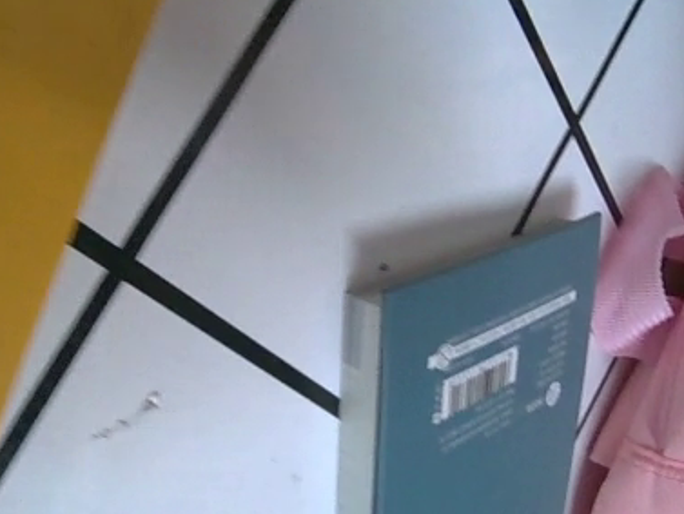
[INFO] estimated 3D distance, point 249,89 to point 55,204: 42 mm
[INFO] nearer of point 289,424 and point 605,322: point 289,424
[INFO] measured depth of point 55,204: 95 mm
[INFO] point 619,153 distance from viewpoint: 231 mm
